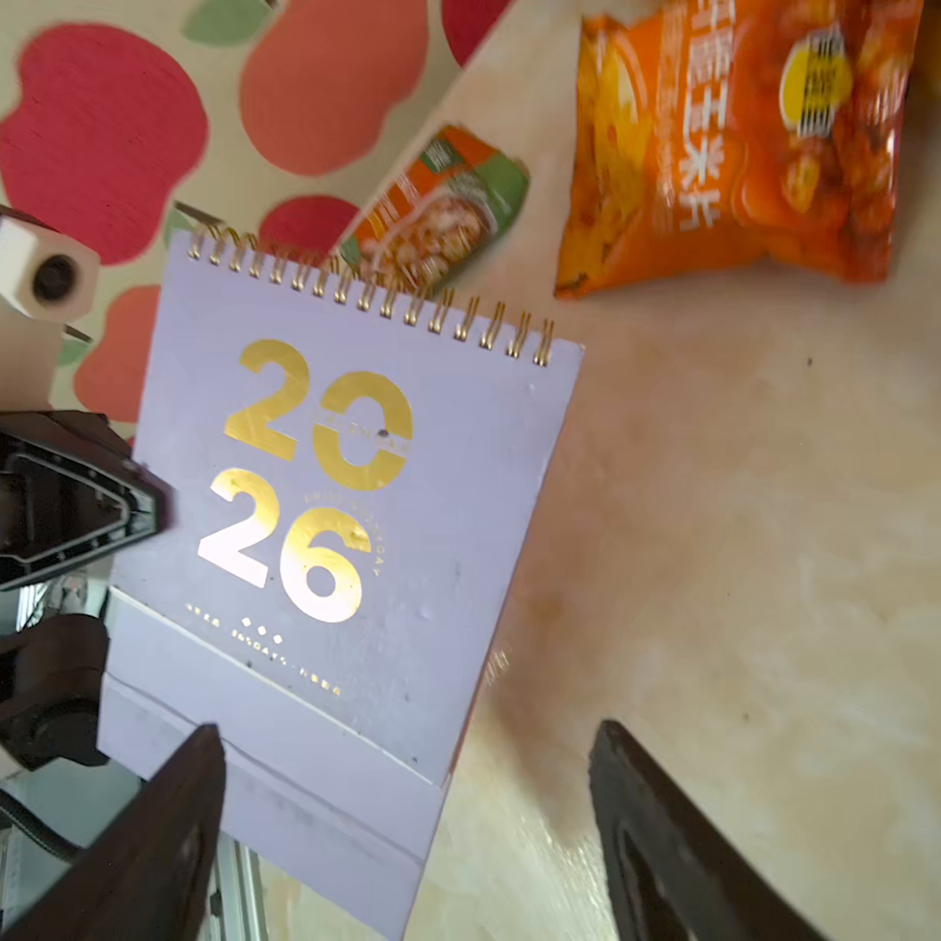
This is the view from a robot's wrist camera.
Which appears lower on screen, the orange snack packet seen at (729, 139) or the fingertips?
the fingertips
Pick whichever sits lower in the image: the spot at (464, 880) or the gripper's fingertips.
the spot at (464, 880)
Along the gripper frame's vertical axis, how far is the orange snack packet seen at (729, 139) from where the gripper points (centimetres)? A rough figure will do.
up: 10 cm
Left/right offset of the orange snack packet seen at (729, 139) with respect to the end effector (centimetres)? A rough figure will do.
right: 13 cm
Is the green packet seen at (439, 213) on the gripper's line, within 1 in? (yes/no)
no
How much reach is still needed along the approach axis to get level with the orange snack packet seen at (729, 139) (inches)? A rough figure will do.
7 in
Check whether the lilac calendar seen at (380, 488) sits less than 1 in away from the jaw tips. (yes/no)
no
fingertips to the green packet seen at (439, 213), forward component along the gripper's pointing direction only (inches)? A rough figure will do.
14 in
